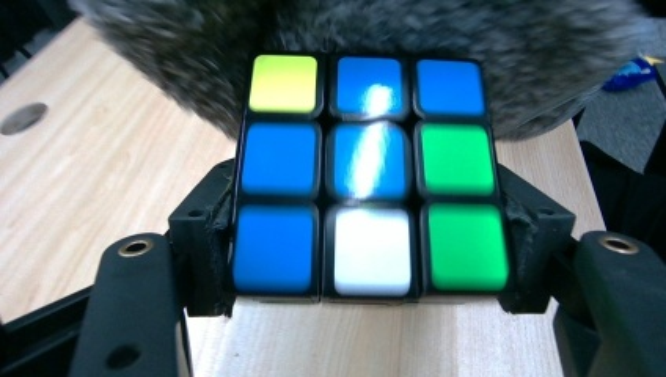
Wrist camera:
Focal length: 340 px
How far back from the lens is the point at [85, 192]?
10.9 inches.
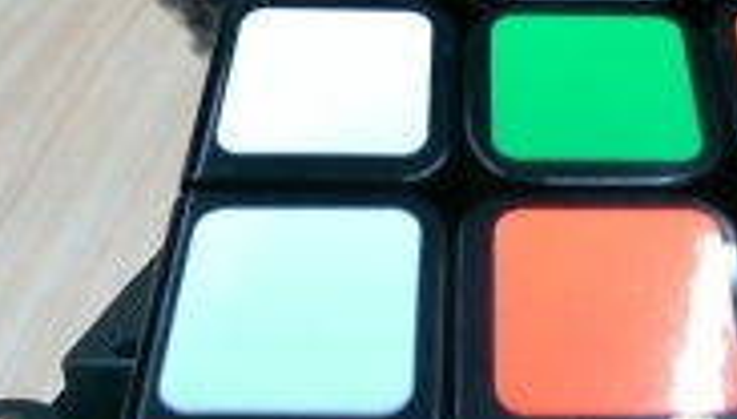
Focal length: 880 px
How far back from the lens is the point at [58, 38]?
14.2 inches.
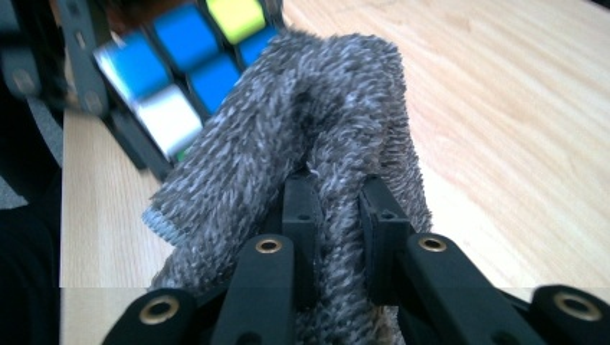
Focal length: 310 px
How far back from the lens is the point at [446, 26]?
13.9 inches.
